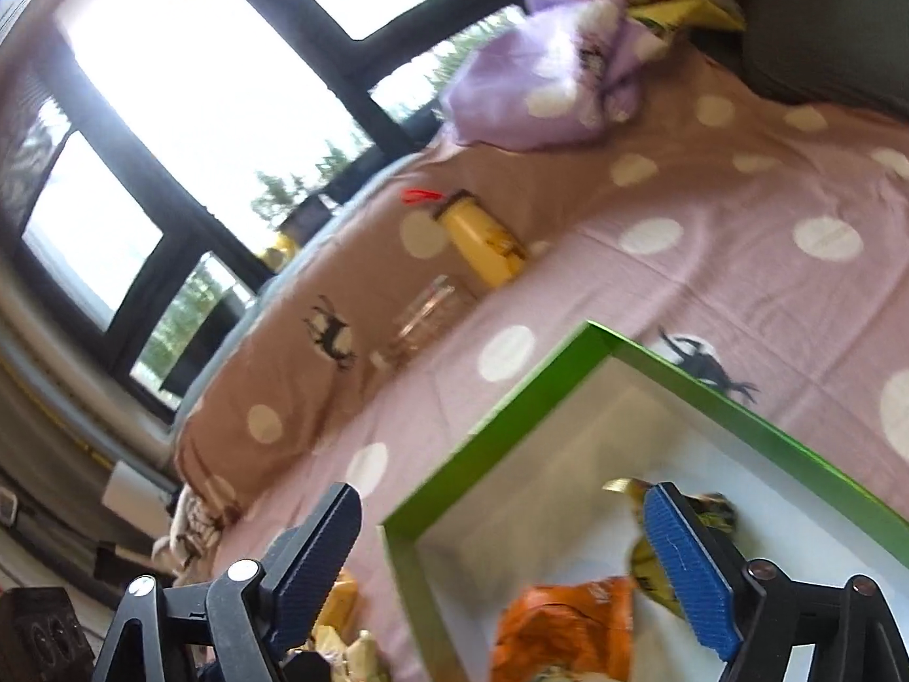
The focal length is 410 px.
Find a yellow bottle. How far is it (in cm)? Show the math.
Location: (483, 242)
Edge pixels: (461, 254), (498, 223)
Size in the image = sqrt((498 - 461)^2 + (254 - 223)^2) = 48 px
Actual size: about 6.3 cm
Distance from the camera = focal length * actual size / size in the image = 410 * 6.3 / 48 = 53.8 cm
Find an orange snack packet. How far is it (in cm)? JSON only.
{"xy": [556, 636], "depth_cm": 16.2}
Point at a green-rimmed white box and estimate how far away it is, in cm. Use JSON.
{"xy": [516, 511], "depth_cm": 28.2}
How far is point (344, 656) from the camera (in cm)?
23.7
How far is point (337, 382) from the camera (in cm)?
57.6
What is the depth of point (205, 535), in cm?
58.5
